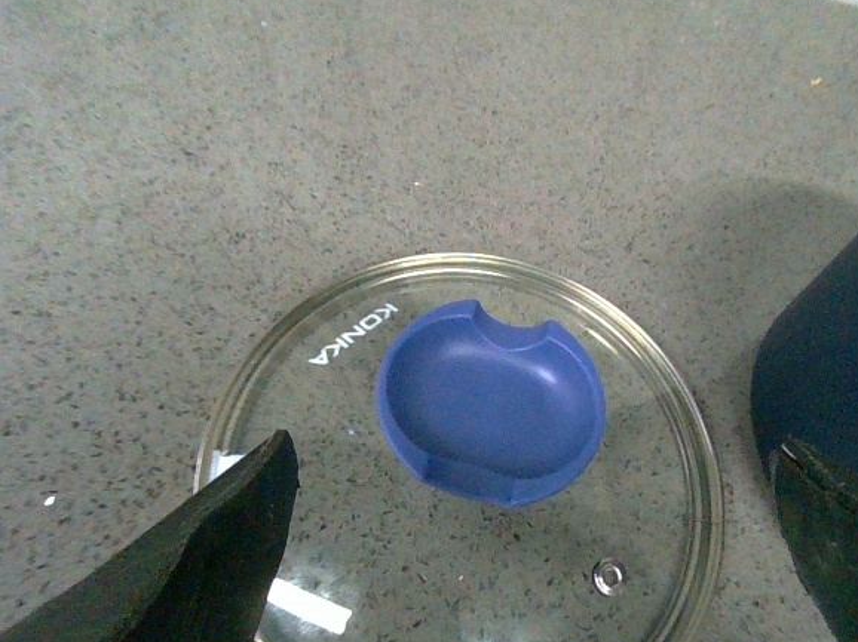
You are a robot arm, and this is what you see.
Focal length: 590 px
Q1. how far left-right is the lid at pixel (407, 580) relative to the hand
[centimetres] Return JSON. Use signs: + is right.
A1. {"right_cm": -2.8}

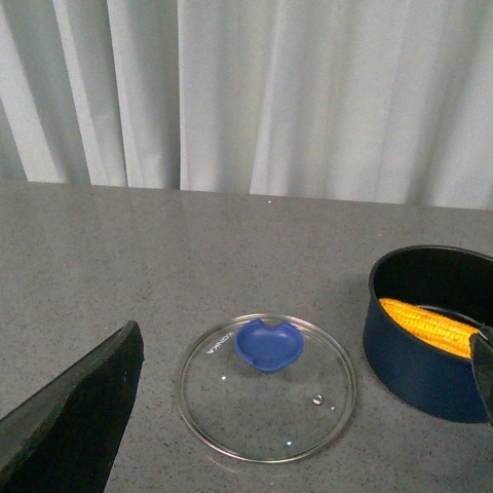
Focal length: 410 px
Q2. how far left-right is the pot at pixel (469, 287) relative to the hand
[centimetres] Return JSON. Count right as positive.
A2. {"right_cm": 21.7}

